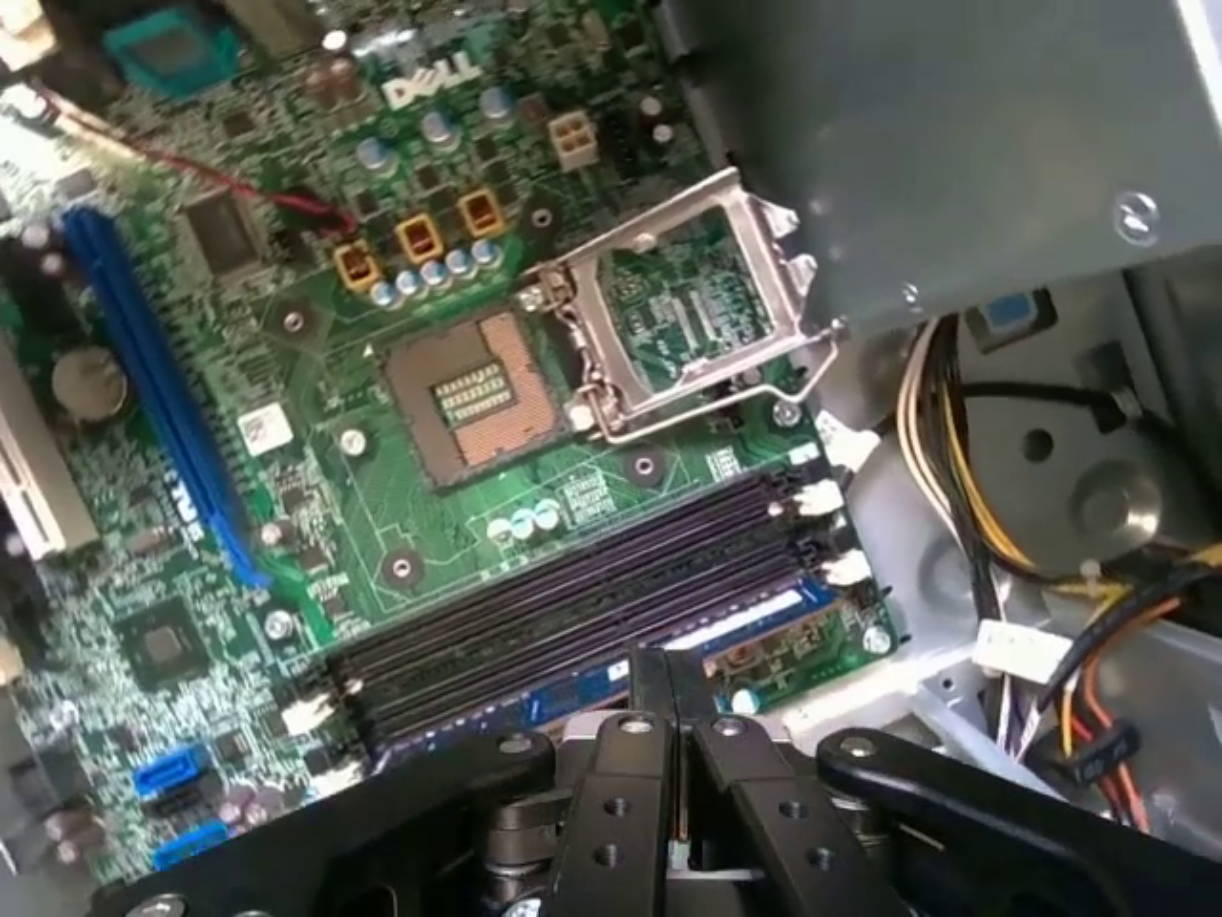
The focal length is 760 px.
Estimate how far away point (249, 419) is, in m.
0.210
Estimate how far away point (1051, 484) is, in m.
0.230
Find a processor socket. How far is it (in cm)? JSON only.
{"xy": [478, 394], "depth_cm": 21.2}
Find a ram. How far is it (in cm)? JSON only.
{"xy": [736, 639], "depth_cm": 19.3}
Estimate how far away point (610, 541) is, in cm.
21.0
